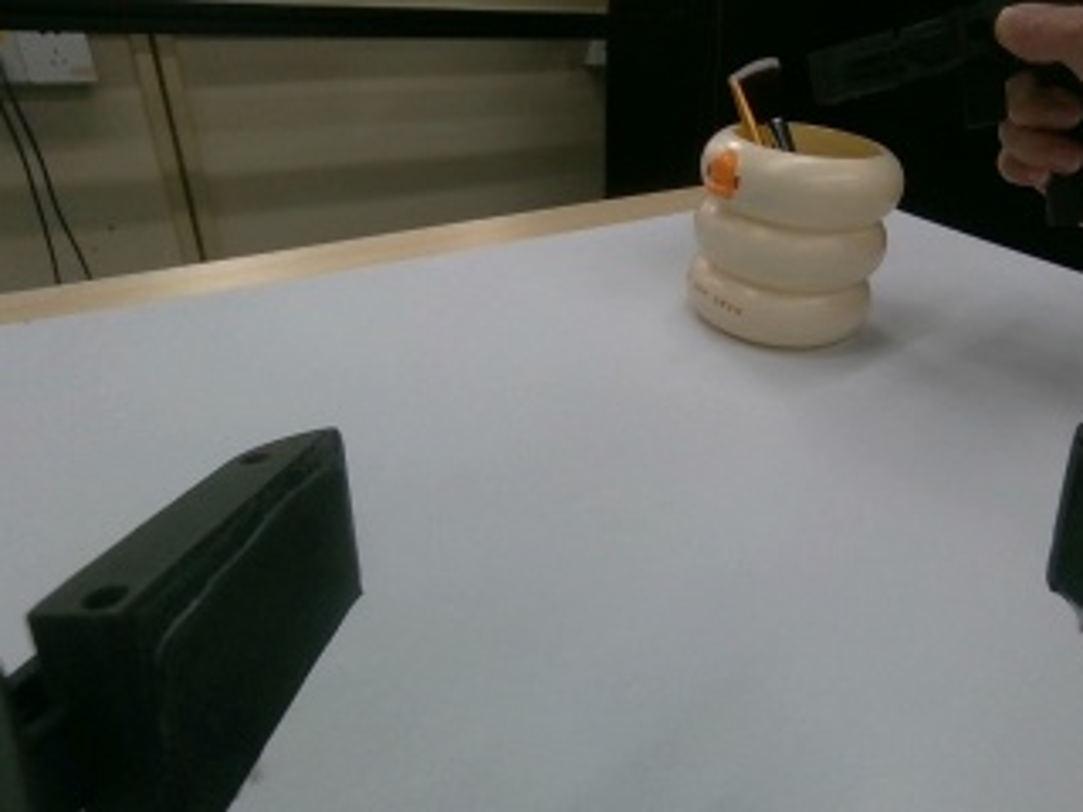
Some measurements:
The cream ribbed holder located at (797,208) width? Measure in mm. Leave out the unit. 97
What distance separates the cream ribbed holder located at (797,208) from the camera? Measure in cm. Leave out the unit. 34.2
